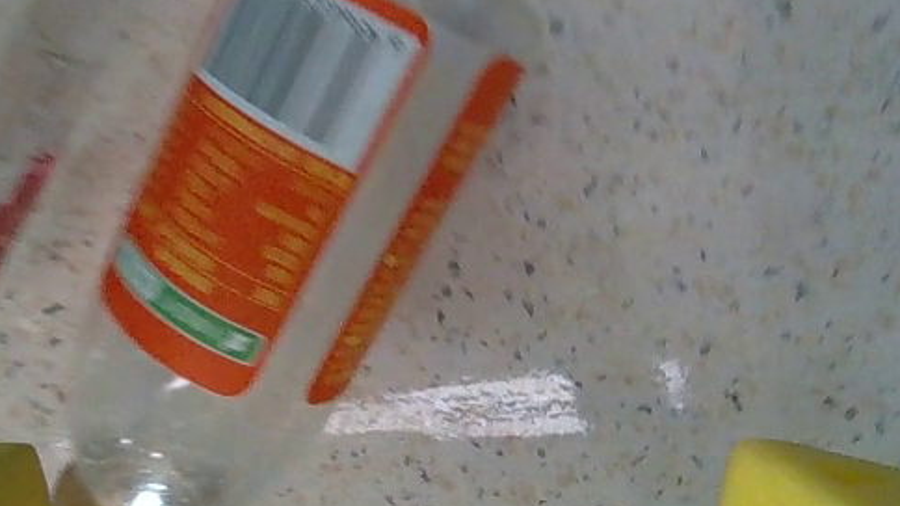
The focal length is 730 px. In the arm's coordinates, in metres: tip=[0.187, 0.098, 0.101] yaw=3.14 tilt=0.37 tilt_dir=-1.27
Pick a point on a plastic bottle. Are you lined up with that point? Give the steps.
Plastic bottle: pixel (344, 95)
Going straight down, the gripper lands at: (421, 309)
Gap right in the picture ~ -0.008 m
Gap up in the picture ~ 0.050 m
Picture right, in the arm's axes = (cos(yaw), sin(yaw)) = (cos(3.14), sin(3.14)) = (-1.000, 0.002)
Picture up, in the arm's axes = (-sin(yaw), cos(yaw)) = (-0.002, -1.000)
Move = gap right * picture right + gap up * picture up = -0.008 * (-1.000, 0.002) + 0.050 * (-0.002, -1.000) = (0.008, -0.050) m
Target = tip + move = (0.187, 0.098) + (0.008, -0.050) = (0.195, 0.048) m
Length of the move = sqrt(0.008**2 + (-0.050)**2) = 0.051 m
Lined up (within 0.02 m)? 0.051 >= 0.02, so no
